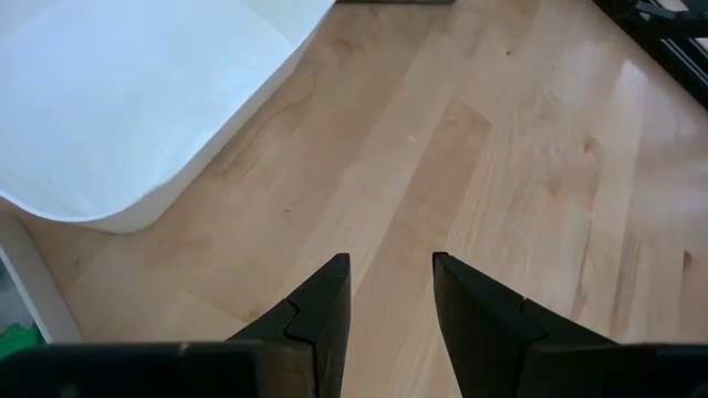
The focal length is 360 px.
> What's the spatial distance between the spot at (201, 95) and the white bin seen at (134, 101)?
0.039 meters.
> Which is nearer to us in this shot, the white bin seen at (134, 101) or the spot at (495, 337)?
The spot at (495, 337).
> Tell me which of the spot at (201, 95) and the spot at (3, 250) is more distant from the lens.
The spot at (201, 95).
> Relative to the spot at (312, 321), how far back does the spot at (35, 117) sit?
0.124 meters.
